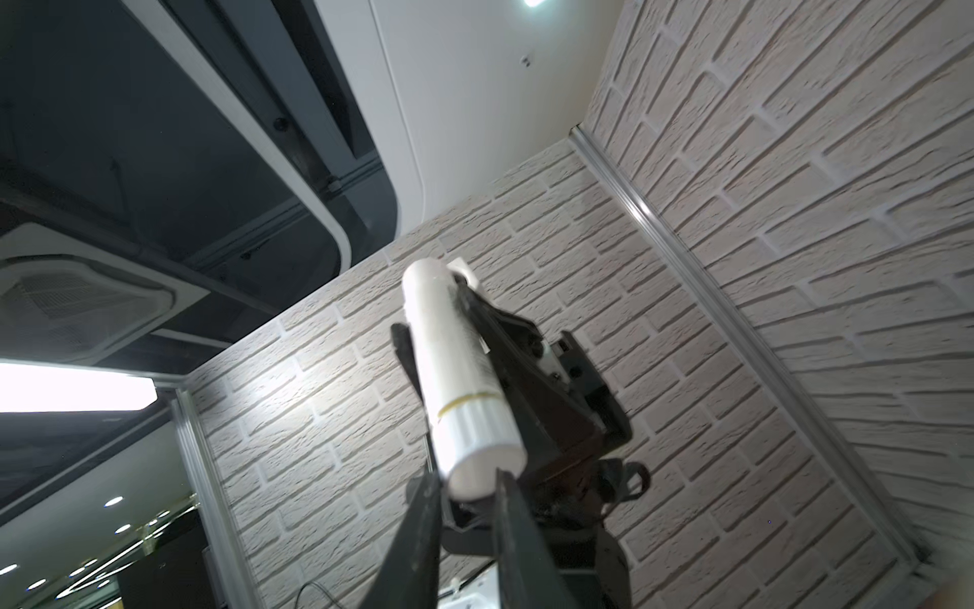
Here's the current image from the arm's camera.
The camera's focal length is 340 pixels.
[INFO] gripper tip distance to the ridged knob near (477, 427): 19 mm
